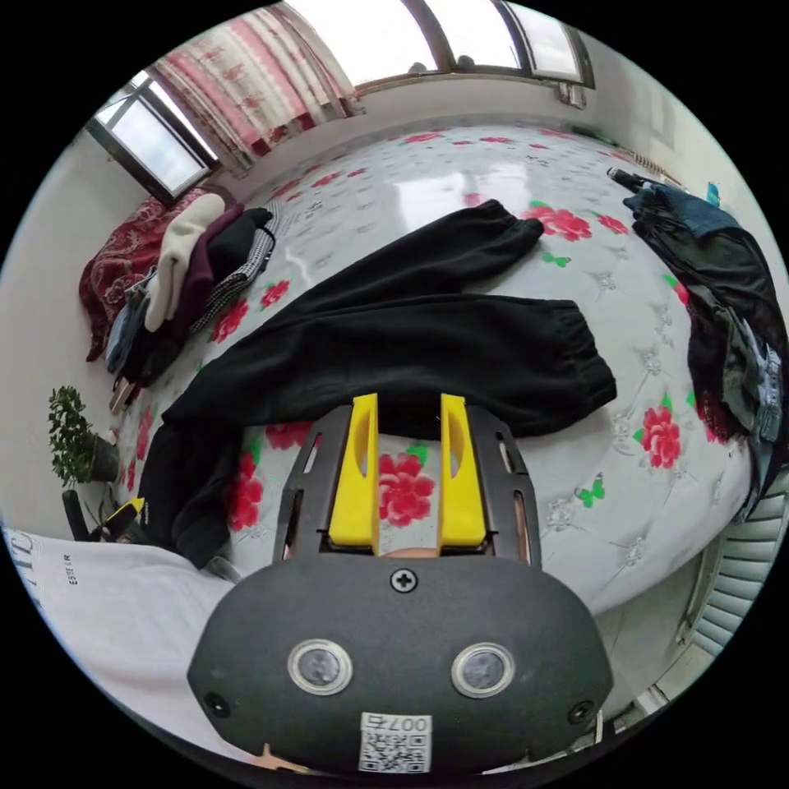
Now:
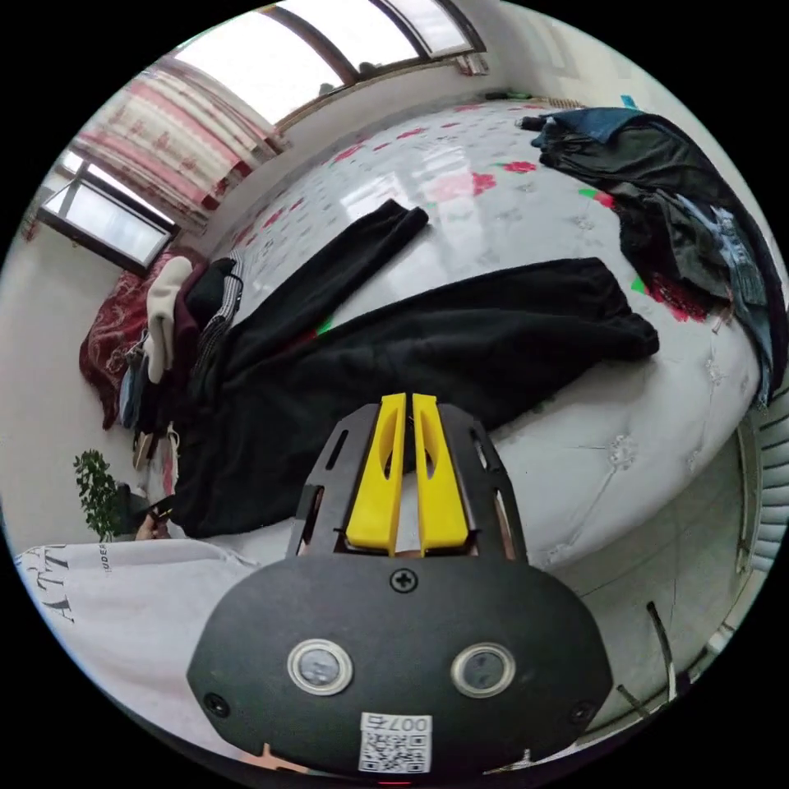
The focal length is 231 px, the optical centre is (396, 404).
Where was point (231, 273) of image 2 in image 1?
[264, 227]
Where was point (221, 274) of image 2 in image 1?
[254, 226]
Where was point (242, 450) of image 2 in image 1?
[242, 445]
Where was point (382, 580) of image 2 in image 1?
on the gripper
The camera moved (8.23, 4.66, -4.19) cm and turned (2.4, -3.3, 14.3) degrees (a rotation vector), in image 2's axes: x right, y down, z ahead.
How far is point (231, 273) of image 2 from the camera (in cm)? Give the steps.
Match in image 1: (264, 227)
Lens distortion: too large to triangulate
Depth by eye ≈ 62.5 cm
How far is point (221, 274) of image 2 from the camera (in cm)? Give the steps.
Match in image 1: (254, 226)
Lens distortion: too large to triangulate
Depth by eye ≈ 57.4 cm
